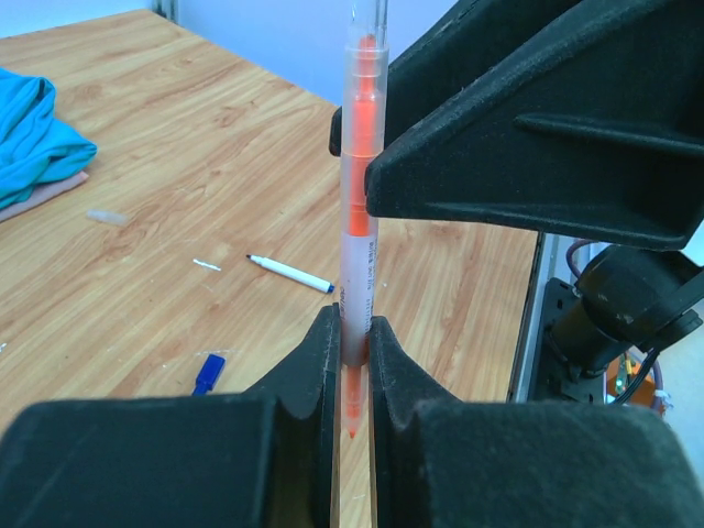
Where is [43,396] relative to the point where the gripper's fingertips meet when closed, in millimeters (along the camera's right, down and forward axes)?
(-206, 66, 129)

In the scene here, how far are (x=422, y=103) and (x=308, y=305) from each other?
11.23 inches

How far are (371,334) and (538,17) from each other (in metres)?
0.101

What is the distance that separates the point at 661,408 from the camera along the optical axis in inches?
16.80

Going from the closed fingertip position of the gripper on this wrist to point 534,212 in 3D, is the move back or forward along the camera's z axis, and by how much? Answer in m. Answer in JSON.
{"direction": "back", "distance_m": 0.047}

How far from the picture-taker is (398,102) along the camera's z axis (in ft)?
0.404

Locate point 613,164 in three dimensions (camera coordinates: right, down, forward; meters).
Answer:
(0.060, -0.024, 0.101)

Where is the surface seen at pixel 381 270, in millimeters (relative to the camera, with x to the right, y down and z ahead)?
(23, 2, 448)

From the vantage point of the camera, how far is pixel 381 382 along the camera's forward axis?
8.7 centimetres

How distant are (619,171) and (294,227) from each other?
0.375 meters

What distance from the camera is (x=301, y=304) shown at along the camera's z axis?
38.9 centimetres

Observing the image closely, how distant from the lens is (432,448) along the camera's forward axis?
33 mm

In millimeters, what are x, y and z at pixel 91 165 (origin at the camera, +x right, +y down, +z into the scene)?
(-268, -103, 426)

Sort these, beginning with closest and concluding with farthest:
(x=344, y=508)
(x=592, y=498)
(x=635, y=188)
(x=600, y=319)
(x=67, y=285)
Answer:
(x=592, y=498), (x=635, y=188), (x=344, y=508), (x=67, y=285), (x=600, y=319)

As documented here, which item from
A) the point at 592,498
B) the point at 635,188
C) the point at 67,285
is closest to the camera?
the point at 592,498

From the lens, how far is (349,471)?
0.303 metres

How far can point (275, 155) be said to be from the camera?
0.527 meters

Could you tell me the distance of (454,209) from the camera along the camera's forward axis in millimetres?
98

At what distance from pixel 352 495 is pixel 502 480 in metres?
0.298

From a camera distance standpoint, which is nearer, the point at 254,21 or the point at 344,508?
the point at 344,508

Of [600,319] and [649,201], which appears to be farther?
[600,319]

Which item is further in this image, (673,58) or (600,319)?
(600,319)

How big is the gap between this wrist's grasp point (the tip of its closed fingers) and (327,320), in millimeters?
18

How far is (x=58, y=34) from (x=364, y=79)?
68.4 centimetres

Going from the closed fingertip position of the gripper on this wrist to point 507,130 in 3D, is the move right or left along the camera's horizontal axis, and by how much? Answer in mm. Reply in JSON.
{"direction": "right", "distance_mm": 32}

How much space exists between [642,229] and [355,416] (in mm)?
97

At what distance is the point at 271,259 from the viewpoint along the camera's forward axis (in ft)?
1.356
